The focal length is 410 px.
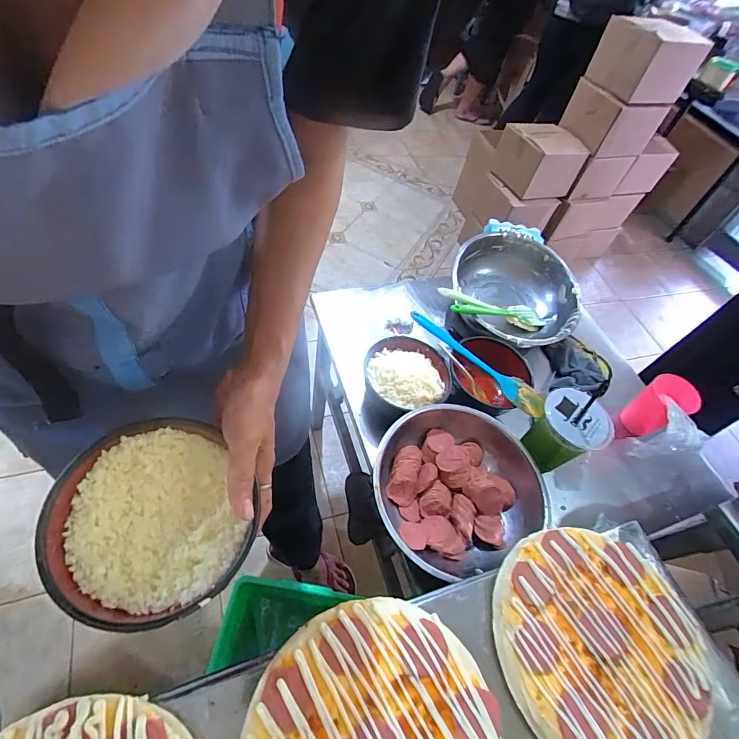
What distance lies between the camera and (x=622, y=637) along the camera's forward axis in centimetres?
38.3

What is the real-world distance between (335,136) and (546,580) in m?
0.46

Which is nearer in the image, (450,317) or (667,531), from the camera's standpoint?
(667,531)

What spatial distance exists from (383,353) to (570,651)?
1.470 feet

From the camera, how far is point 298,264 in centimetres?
35.4

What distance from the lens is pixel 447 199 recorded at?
213.0cm

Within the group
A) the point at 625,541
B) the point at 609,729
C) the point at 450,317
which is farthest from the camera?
the point at 450,317

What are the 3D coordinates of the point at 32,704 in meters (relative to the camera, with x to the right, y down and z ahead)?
(-0.664, 0.660, 0.801)

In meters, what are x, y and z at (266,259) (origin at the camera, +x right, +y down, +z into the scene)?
(-0.091, -0.097, 0.358)

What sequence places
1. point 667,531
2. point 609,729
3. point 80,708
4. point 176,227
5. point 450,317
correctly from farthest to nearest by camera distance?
point 450,317
point 667,531
point 609,729
point 80,708
point 176,227

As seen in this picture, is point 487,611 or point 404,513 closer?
point 487,611

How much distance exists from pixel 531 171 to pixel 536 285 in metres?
0.88

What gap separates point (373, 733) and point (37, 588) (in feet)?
3.20

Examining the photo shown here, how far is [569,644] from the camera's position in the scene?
375 millimetres

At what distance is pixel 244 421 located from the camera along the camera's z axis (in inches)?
12.36

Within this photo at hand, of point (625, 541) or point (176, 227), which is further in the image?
point (625, 541)

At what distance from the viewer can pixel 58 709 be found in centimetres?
29.5

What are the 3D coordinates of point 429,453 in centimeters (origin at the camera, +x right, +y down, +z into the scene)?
(9.1, 12.6, 61.5)

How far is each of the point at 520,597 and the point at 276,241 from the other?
15.73 inches

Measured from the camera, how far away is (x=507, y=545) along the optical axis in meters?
0.56

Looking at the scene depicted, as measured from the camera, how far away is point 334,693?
32.3 cm

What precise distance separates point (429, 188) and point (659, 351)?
135.5 centimetres

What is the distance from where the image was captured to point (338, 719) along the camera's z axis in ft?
1.03
